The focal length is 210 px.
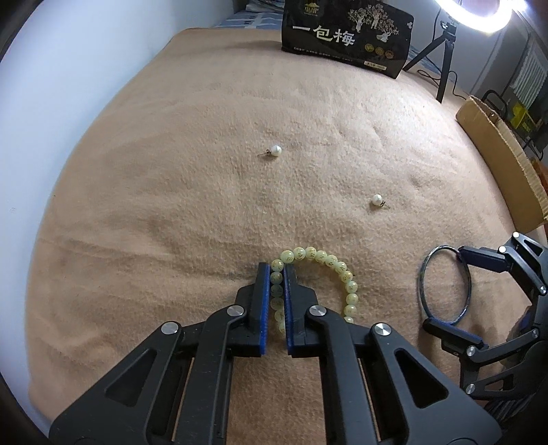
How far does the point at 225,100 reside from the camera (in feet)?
0.652

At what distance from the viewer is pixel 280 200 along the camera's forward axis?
0.480ft

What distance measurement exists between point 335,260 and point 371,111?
0.638ft

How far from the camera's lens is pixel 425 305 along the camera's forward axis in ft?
0.378

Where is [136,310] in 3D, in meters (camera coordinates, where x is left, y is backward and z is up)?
(0.089, -0.104, -0.061)

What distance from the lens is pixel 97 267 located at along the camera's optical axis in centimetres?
11.2

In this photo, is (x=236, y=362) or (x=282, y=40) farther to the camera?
(x=282, y=40)

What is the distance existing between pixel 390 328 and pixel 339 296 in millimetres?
56

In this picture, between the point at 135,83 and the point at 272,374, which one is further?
the point at 135,83

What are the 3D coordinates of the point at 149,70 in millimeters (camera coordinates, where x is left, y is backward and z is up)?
(213, -246, 246)

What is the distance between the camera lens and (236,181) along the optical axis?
0.498 ft

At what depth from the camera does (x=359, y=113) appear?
207 mm

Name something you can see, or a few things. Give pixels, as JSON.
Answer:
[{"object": "bangle", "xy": [444, 284]}, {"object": "pale green bead bracelet", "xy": [328, 265]}, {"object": "cardboard box", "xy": [500, 161]}, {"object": "tripod", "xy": [447, 56]}, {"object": "black printed pouch", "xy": [345, 35]}]

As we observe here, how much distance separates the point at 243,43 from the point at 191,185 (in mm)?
353

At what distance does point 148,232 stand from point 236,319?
0.096m

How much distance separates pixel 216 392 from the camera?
4.0cm

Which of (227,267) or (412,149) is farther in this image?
(412,149)

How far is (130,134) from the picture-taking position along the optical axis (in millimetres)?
170
